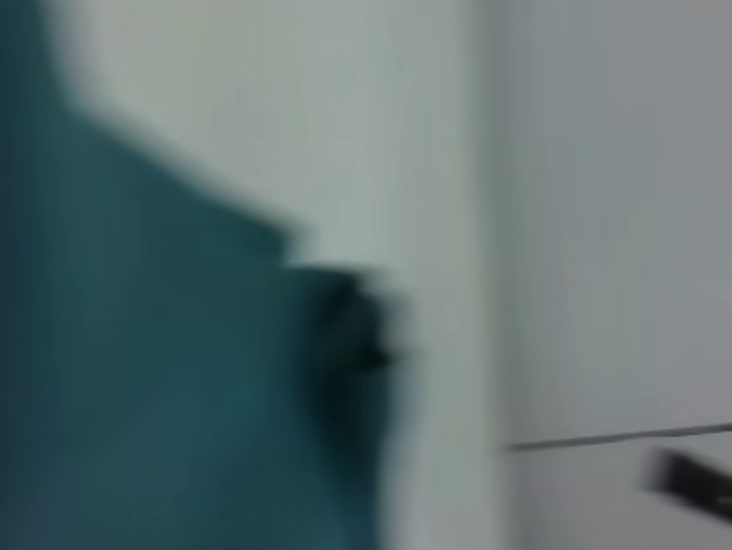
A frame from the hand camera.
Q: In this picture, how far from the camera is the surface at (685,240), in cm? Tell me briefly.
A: The distance from the camera to the surface at (685,240) is 90 cm.
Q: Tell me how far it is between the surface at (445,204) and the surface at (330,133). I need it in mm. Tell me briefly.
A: The 3D distance between the surface at (445,204) and the surface at (330,133) comes to 302 mm.
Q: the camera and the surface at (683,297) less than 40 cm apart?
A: no
